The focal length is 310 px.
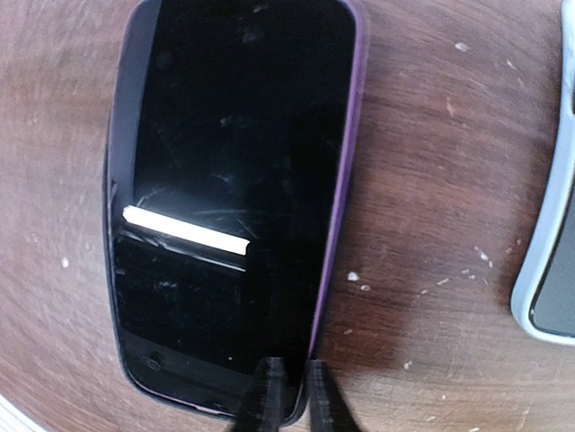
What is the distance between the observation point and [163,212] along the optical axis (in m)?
0.09

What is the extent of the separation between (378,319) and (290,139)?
6.7 cm

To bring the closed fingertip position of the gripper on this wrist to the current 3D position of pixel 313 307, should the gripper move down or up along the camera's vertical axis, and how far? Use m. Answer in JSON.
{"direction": "up", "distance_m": 0.027}

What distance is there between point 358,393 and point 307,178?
0.09m

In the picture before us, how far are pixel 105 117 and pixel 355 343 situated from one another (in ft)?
0.41

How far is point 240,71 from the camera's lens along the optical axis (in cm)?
7.7

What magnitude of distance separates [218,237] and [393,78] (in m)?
0.07

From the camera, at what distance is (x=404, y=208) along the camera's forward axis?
94mm

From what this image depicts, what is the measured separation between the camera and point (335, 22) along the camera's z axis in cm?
7.2

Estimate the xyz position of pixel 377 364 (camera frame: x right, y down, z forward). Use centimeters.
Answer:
(3.2, 5.6, 10.2)

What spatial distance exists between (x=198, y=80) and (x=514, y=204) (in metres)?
0.11

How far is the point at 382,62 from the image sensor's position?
0.290 feet

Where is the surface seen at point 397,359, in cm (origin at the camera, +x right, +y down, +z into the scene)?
(4.0, 5.5, 10.1)

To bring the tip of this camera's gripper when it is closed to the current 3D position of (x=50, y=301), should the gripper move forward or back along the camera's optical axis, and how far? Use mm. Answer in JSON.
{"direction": "forward", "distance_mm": 21}

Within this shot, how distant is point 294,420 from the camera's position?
0.10m

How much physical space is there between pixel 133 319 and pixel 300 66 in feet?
0.33

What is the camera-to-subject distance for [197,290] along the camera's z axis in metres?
0.09

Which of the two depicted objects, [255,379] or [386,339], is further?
[386,339]

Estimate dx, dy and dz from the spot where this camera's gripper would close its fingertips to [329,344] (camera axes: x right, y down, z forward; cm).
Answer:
(1.2, -0.8, 1.0)

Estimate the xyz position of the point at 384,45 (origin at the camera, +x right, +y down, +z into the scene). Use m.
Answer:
(0.031, -0.056, 0.087)

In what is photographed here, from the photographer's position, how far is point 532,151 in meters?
0.09

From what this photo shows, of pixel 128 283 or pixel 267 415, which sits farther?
pixel 128 283

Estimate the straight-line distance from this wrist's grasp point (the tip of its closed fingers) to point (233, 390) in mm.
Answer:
25

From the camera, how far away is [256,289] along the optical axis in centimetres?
8.8

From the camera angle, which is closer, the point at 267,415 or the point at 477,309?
the point at 267,415
